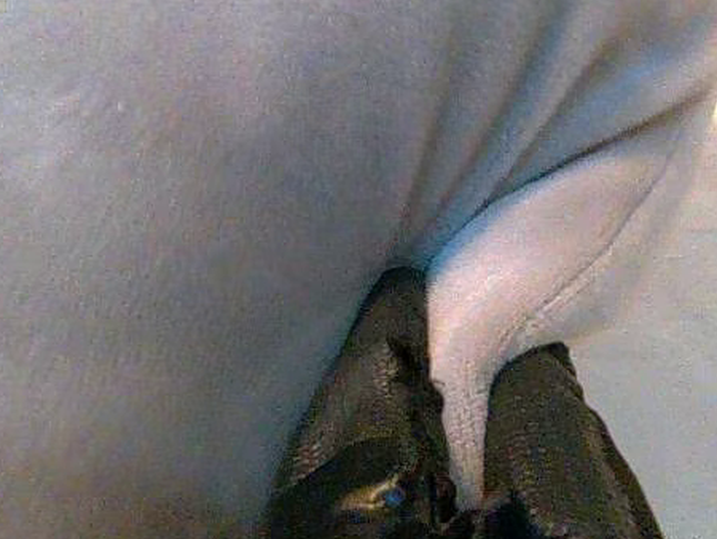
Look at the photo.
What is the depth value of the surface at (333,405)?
Roughly 6.9 centimeters.
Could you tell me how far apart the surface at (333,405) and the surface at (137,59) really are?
Roughly 4.0 centimeters.
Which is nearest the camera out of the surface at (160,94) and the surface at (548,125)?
The surface at (160,94).
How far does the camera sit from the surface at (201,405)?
Roughly 6.9 centimeters.
